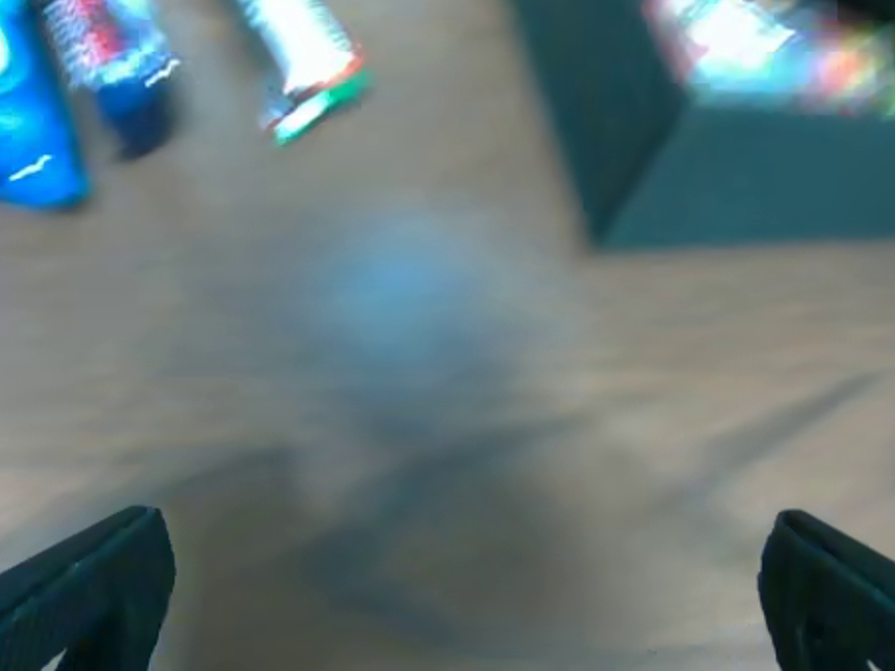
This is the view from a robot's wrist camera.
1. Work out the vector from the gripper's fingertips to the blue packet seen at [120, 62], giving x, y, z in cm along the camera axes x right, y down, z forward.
(-11.1, -11.6, 11.4)
